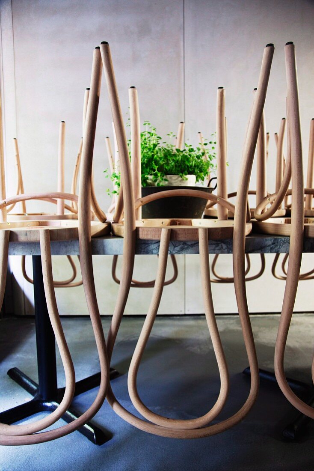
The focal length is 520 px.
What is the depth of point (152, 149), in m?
1.637
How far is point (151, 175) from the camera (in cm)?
163.4
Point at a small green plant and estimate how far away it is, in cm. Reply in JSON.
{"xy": [169, 159], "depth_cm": 162.0}
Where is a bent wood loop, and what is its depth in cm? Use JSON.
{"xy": [165, 237], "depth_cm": 117.8}
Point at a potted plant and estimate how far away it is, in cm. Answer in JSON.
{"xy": [173, 174], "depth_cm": 163.5}
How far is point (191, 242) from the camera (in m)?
1.236
